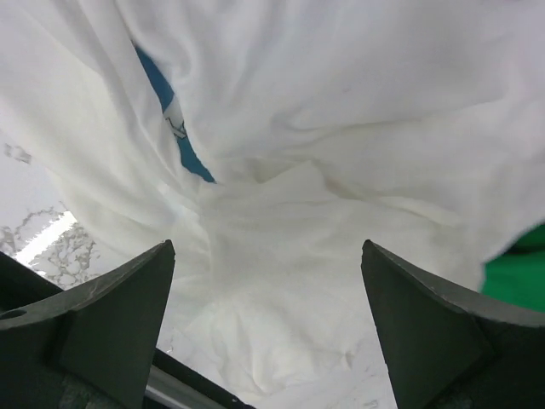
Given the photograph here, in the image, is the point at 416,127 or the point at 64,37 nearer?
the point at 64,37

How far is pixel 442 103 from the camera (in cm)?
17.1

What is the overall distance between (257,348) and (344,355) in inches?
3.04

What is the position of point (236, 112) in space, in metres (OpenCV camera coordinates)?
(-0.016, -0.044, 0.158)

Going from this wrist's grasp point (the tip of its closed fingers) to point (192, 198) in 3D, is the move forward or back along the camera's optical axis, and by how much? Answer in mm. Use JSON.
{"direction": "forward", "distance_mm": 40}

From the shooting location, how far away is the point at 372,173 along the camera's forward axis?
18.7 cm

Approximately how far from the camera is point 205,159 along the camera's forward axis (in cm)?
16.3

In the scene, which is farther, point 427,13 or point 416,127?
point 416,127

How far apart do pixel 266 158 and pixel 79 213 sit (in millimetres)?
111

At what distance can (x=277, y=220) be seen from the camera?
19.9cm

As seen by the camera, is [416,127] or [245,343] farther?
[245,343]

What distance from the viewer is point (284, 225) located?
20.2cm

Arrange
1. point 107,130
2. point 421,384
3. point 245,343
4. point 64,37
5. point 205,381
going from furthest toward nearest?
point 205,381
point 245,343
point 107,130
point 64,37
point 421,384

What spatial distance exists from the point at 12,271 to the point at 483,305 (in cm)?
24.2

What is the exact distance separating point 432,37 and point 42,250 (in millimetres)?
240

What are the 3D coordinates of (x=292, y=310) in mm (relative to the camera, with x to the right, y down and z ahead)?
(16, 76, 240)

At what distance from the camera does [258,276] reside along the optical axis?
223mm

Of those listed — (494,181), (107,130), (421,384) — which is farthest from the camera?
(494,181)

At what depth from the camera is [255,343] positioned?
25.2 centimetres

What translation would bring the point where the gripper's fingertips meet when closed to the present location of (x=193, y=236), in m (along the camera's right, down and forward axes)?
(-0.045, -0.002, 0.054)

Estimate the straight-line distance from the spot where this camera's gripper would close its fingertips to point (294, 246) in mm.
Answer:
63

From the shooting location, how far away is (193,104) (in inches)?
6.02

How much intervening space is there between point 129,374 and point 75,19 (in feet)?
0.46

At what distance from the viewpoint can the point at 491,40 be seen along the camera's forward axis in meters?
0.17

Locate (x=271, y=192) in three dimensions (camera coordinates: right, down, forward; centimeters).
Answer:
(0.0, -0.7, 18.6)

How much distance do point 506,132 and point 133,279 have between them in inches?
8.51

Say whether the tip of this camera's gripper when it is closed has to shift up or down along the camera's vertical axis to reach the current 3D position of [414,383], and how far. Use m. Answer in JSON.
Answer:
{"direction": "down", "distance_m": 0.031}
